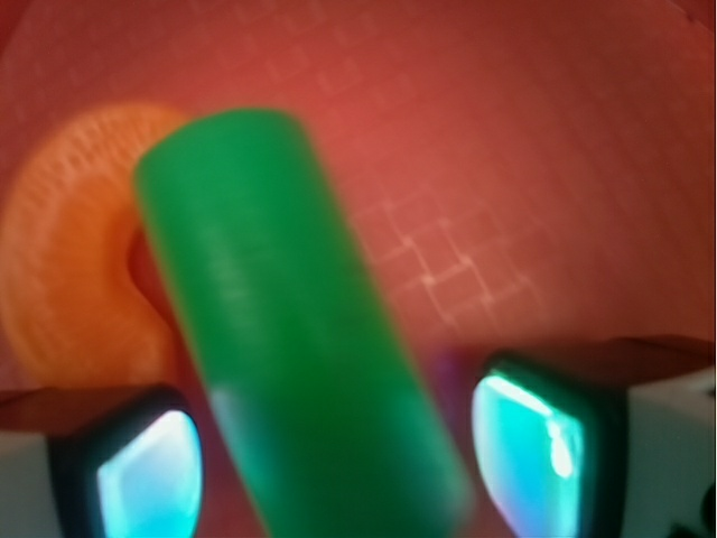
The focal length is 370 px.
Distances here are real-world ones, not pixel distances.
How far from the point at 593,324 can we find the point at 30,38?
0.474 ft

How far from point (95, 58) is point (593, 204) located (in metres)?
0.114

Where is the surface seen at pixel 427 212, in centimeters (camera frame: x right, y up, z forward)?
(1.7, 1.2, 7.4)

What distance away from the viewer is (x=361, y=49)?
77 mm

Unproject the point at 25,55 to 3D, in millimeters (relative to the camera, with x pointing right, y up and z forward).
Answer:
(-77, 54, 80)

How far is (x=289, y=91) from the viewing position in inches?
3.03

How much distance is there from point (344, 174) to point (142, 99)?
1.89 inches

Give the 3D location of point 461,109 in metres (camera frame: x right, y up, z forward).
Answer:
(0.025, 0.034, 0.075)

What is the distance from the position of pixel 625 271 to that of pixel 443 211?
0.040 meters

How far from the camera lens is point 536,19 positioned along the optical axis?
0.249 feet

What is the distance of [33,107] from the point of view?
0.079 metres

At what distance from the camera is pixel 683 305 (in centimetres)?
7.1

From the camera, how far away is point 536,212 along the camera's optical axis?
7.3 centimetres

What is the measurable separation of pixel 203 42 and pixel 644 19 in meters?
0.102

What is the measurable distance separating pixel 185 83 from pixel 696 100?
115mm

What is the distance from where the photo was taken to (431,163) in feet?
0.246

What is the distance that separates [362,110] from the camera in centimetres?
7.6

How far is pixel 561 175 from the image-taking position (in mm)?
74
